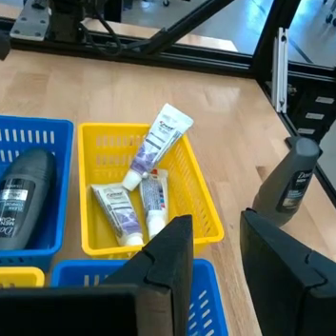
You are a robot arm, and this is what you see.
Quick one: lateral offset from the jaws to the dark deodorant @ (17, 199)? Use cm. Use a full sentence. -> The side offset from the fingertips to the dark deodorant @ (17, 199) works out to 15.2 cm left.
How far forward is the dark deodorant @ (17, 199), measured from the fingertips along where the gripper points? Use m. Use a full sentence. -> Measured along the approach axis, the fingertips are short of the dark deodorant @ (17, 199) by 0.136 m.
